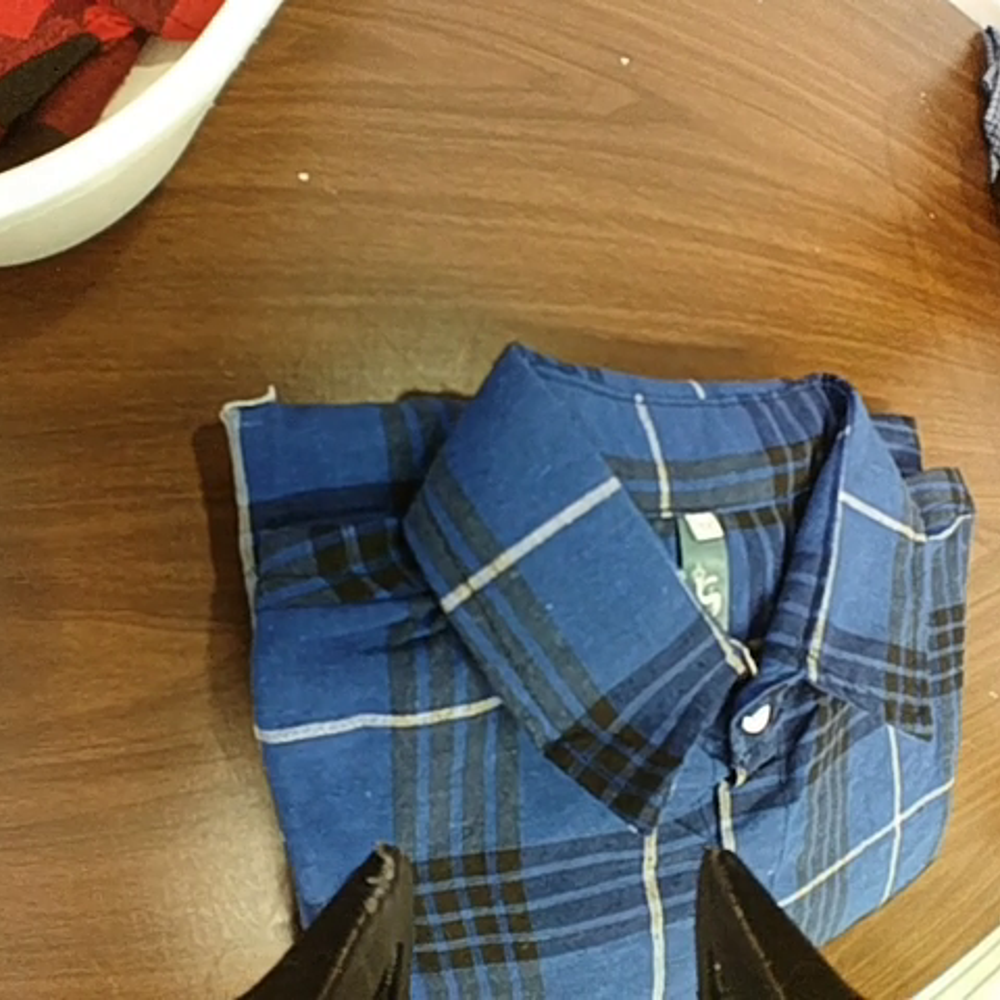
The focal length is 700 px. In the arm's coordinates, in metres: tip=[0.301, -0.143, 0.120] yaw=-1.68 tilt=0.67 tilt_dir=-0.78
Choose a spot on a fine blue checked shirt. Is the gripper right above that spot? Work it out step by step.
Fine blue checked shirt: at (596, 626)
Going straight down, the gripper lands at: (418, 766)
Offset right in the image ≈ 0.040 m
Offset up in the image ≈ 0.034 m
Image right, in the arm's axes = (cos(yaw), sin(yaw)) = (cos(-1.68), sin(-1.68)) = (-0.109, -0.994)
Image up, in the arm's axes = (-sin(yaw), cos(yaw)) = (0.994, -0.109)
Move = offset right · image right + offset up · image up = 0.040 · (-0.109, -0.994) + 0.034 · (0.994, -0.109) = (0.029, -0.043) m
Target = tip + move = (0.301, -0.143) + (0.029, -0.043) = (0.330, -0.186) m
Distance to move = √(0.029² + (-0.043)²) = 0.052 m
Lined up (within 0.02 m)? 0.052 ≥ 0.02, so no
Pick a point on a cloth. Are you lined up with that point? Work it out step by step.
Cloth: at (26, 88)
Going straight down, the gripper lands at: (418, 766)
Offset right in the image ≈ -0.117 m
Offset up in the image ≈ 0.169 m
Image right, in the arm's axes = (cos(yaw), sin(yaw)) = (cos(-1.68), sin(-1.68)) = (-0.109, -0.994)
Image up, in the arm's axes = (-sin(yaw), cos(yaw)) = (0.994, -0.109)
Move = offset right · image right + offset up · image up = -0.117 · (-0.109, -0.994) + 0.169 · (0.994, -0.109) = (0.181, 0.098) m
Target = tip + move = (0.301, -0.143) + (0.181, 0.098) = (0.482, -0.045) m
Distance to move = √(0.181² + 0.098²) = 0.206 m
Lined up (within 0.02 m)? 0.206 ≥ 0.02, so no
